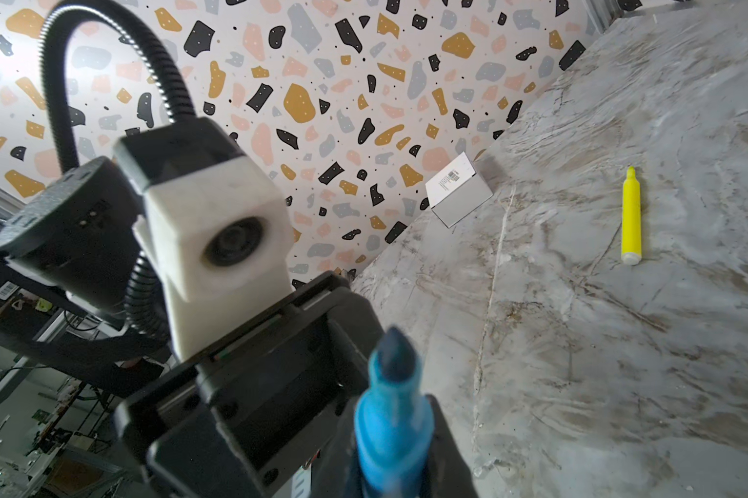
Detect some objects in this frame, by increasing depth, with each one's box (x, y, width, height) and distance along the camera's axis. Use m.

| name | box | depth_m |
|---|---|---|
| yellow marker | [622, 167, 20, 99] | 0.310 |
| white cardboard box | [426, 153, 66, 75] | 0.528 |

